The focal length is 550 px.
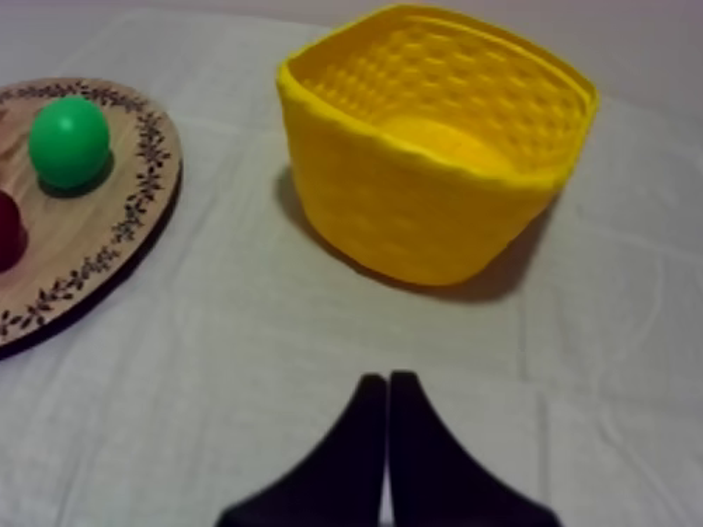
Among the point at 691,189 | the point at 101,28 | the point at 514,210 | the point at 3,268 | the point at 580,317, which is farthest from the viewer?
the point at 101,28

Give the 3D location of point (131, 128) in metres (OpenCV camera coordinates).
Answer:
(-0.177, -0.107, 0.401)

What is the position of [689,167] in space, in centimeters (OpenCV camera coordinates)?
(36.6, -10.7, 50.6)

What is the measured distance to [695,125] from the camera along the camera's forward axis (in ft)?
1.896

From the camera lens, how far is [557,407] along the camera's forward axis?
29.3 cm

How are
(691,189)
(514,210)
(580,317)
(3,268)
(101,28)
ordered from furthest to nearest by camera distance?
(101,28)
(691,189)
(580,317)
(3,268)
(514,210)

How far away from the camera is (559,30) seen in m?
0.550

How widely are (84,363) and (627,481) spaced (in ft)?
1.016

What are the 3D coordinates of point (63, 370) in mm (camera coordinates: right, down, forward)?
(-160, 58, 267)

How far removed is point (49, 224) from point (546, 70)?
1.267 ft

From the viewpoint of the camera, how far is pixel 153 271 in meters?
0.323

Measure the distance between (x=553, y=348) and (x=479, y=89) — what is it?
0.762ft

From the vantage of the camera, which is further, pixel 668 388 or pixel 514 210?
pixel 668 388

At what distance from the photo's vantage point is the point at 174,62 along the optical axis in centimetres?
50.0

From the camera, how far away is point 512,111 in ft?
1.403

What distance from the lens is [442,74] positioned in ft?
1.442

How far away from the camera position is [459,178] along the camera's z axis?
25.9 cm

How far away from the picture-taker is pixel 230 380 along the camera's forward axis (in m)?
0.280

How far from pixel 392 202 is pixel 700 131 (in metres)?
0.524

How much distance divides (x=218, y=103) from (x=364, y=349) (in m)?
0.272

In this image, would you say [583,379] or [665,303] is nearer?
[583,379]

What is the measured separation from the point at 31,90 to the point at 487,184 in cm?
42.3

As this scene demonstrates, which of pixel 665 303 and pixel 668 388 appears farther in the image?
pixel 665 303
